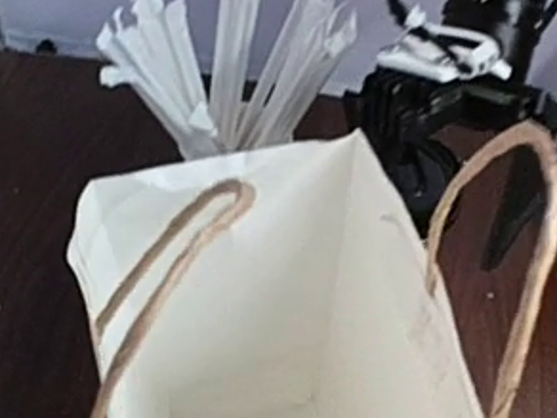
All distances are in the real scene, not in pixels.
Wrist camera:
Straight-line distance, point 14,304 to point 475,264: 0.410 m.
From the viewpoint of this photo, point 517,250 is 0.581 m away.
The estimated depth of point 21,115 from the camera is 0.664 m.
